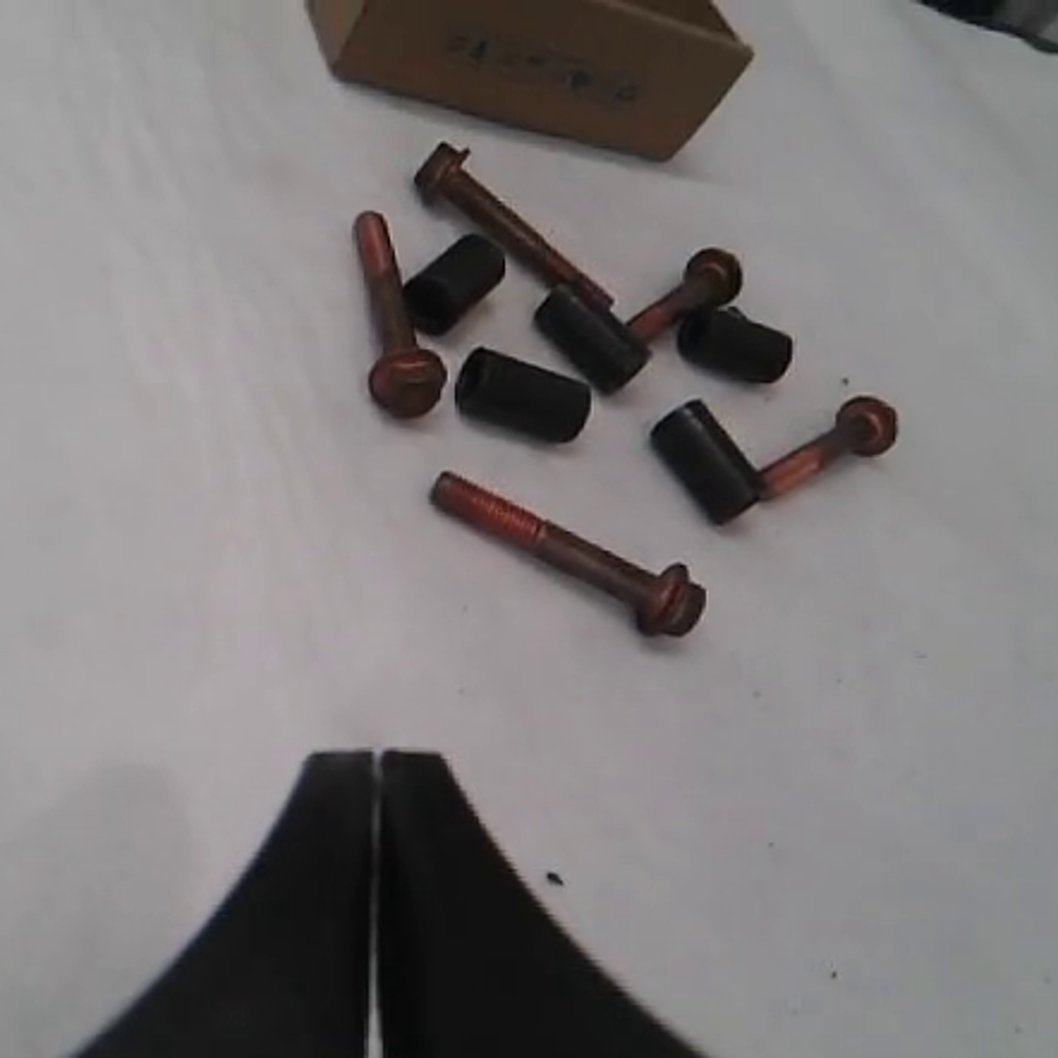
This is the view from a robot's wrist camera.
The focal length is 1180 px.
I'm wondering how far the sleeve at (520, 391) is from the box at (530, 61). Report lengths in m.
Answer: Estimated: 0.140 meters.
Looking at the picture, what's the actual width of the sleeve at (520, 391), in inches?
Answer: I'd say 0.7 inches.
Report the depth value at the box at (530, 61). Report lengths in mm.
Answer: Around 393 millimeters.
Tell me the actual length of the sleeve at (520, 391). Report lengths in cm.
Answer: It's about 3.7 centimeters long.
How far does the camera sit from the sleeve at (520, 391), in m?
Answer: Estimated at 0.318 meters.
